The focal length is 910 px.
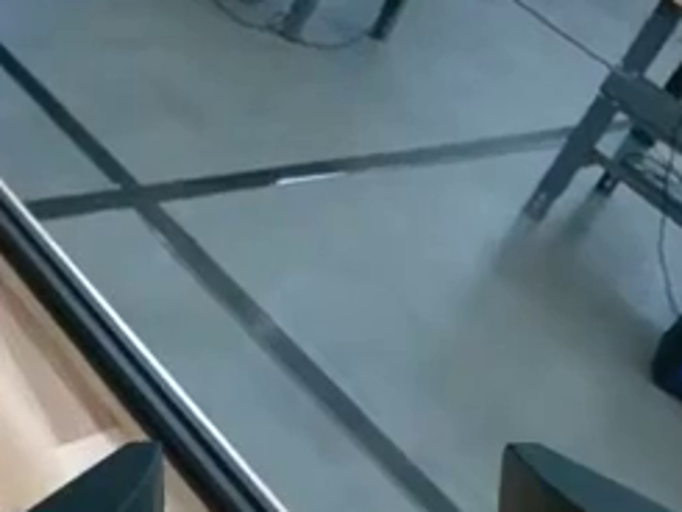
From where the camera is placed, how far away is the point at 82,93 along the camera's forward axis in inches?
99.84

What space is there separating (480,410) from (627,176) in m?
1.226

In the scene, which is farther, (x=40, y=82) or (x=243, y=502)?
(x=40, y=82)

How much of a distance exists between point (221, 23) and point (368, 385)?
1.784 metres

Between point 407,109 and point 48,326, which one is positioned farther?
point 407,109

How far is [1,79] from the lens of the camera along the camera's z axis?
2411 millimetres

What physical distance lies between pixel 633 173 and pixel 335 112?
990 mm

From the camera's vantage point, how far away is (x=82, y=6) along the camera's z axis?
117.01 inches

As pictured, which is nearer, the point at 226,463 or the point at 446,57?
the point at 226,463

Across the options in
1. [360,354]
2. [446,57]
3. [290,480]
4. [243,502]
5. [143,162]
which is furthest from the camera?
[446,57]

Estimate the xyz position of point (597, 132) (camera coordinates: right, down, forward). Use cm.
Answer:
(79.1, -38.0, 295.4)

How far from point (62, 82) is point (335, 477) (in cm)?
143.1

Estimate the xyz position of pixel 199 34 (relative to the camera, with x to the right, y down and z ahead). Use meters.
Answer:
(-0.497, -0.757, 3.175)

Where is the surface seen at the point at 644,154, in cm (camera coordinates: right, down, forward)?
(99.7, -33.0, 314.0)

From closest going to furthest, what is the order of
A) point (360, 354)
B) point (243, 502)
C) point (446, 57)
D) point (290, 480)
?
point (243, 502)
point (290, 480)
point (360, 354)
point (446, 57)

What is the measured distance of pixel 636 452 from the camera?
2291 mm

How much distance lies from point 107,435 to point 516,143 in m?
3.272

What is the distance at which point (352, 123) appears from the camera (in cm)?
311.9

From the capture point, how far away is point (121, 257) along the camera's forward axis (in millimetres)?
2031

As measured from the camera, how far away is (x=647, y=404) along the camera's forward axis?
8.160 feet

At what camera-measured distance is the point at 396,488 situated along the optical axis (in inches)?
72.19

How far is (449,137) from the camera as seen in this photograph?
336.6cm

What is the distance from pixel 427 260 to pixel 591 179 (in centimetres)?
125.1
